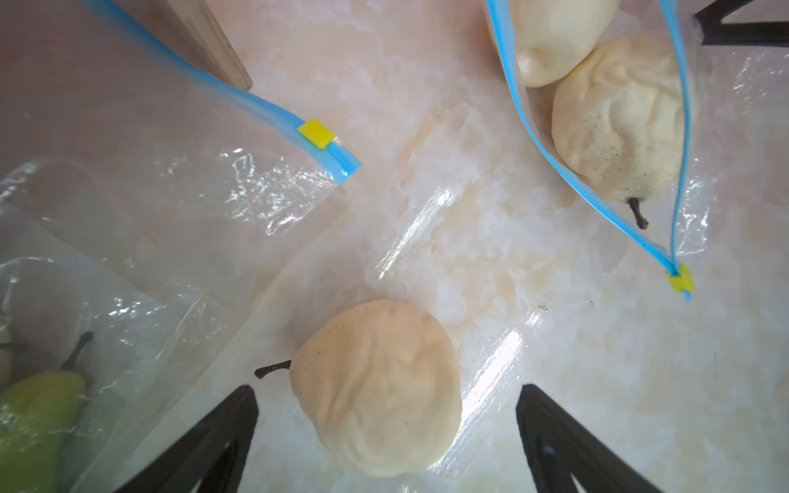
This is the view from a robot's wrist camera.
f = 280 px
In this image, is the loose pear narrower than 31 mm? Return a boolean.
false
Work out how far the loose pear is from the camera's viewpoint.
~114 mm
